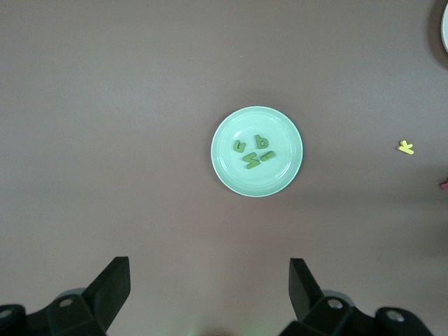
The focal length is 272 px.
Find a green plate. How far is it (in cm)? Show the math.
Position in the image: (273, 178)
Endpoints: (212, 147), (301, 156)
Size in the image = √((301 − 212)² + (156 − 147)²) = 89 px
True size ≈ 19.8 cm
Depth = focal length × true size ÷ size in the image = 272 × 19.8 ÷ 89 = 60.5 cm
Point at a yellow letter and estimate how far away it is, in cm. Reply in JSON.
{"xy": [405, 147], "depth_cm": 59.3}
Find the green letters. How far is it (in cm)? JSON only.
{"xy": [252, 161], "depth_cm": 61.6}
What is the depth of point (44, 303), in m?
0.723
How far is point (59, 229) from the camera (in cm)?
68.2
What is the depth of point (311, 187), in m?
0.627
